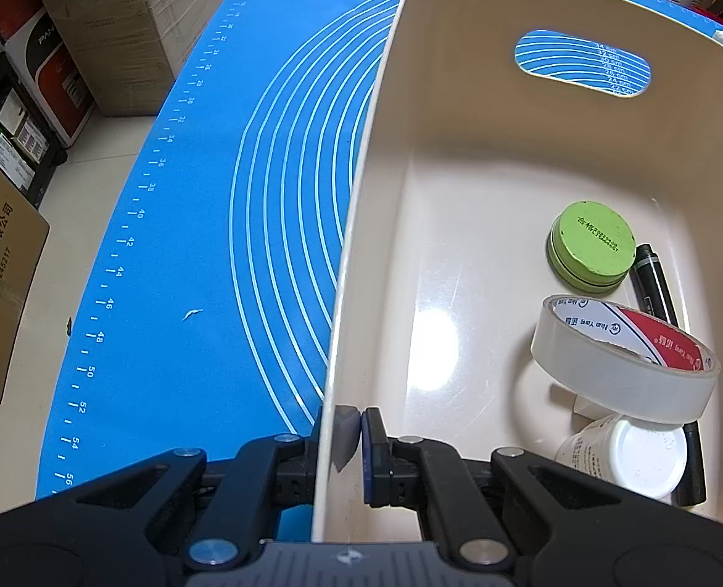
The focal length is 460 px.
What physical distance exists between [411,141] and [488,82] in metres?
0.055

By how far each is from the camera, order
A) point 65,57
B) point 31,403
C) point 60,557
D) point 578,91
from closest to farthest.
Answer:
point 60,557 → point 578,91 → point 31,403 → point 65,57

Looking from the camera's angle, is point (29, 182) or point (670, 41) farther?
point (29, 182)

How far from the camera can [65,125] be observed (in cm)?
85.3

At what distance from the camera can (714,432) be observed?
18.8 cm

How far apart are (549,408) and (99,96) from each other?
109.5 centimetres

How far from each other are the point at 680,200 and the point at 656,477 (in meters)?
0.192

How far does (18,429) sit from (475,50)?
858 mm

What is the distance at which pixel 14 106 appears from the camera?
2.255 ft

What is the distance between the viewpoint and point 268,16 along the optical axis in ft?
1.122

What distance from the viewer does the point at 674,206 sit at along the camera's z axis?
0.800ft

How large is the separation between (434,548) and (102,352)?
0.712 feet

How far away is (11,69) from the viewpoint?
2.089 ft

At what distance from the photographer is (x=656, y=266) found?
0.222 metres

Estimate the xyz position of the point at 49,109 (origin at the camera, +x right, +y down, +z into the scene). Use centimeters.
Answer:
(-68.3, -41.3, 78.4)

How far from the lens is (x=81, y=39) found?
71.4 cm

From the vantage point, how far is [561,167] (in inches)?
10.32

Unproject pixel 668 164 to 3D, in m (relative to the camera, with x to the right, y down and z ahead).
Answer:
(0.193, -0.082, 0.235)

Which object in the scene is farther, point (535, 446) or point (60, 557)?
point (535, 446)

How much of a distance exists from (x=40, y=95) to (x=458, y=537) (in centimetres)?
108.5

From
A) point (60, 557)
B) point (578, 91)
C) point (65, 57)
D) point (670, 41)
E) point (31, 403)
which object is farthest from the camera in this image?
point (65, 57)

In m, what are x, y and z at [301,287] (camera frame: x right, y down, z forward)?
(-0.030, -0.003, 0.232)
